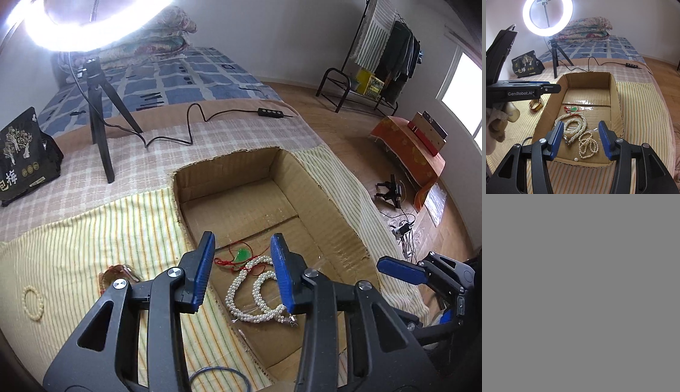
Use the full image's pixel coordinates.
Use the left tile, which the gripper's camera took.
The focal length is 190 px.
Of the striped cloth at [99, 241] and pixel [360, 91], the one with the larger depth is pixel [360, 91].
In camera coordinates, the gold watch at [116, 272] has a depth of 166 mm.
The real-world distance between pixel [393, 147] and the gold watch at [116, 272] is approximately 1723 mm.
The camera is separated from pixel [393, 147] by 1097 mm.
